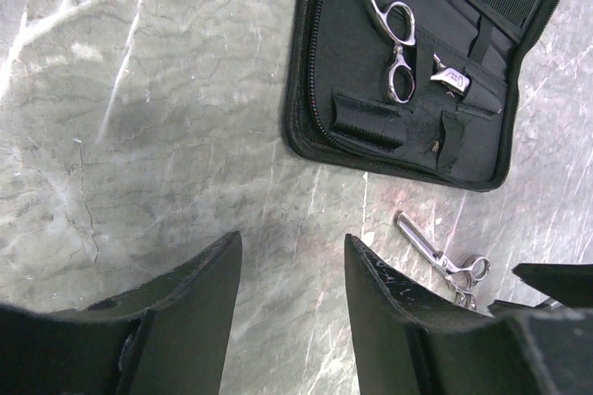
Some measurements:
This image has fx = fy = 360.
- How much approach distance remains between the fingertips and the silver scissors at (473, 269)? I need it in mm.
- 75 millimeters
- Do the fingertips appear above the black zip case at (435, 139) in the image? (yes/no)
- no
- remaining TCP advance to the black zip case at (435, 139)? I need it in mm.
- 101 millimeters
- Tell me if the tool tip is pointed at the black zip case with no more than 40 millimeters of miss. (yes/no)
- no
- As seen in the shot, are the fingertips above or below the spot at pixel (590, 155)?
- below
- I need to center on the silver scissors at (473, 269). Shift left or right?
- right
